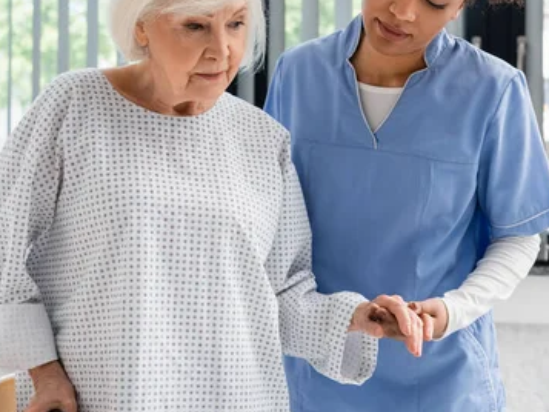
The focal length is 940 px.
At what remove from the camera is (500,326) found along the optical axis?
10.3 feet

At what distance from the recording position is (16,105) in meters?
3.55

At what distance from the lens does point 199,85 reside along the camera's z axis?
117 centimetres

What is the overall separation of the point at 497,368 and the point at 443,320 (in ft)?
0.85

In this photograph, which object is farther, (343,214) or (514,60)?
(514,60)

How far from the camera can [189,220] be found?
1144 millimetres

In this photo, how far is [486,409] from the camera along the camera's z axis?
1436 millimetres

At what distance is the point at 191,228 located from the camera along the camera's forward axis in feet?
3.75

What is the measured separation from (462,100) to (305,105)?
24cm

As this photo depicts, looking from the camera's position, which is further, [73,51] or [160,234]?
[73,51]

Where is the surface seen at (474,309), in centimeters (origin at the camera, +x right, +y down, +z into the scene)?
(28, 14, 133)

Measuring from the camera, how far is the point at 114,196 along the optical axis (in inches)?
44.1

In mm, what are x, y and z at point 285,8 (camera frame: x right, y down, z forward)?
(38, -706, 3330)

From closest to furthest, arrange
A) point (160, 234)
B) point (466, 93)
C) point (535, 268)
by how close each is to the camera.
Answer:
point (160, 234) → point (466, 93) → point (535, 268)

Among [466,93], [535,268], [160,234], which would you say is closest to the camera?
[160,234]

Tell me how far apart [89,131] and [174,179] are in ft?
0.39

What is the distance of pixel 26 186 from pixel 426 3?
62 centimetres

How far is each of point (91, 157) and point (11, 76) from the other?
2.55m

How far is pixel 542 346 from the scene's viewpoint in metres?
3.11

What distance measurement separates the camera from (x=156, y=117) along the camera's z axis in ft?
3.93

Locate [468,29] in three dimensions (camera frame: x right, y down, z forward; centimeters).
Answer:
(66, -60, 321)

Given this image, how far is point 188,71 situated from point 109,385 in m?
0.39
